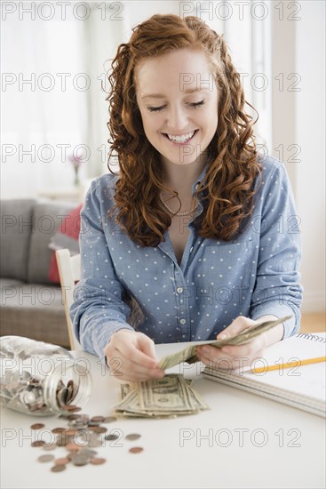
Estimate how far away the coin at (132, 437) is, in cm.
97.2
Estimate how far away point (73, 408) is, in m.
1.045
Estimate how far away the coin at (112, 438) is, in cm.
97.4
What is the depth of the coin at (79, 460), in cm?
90.8
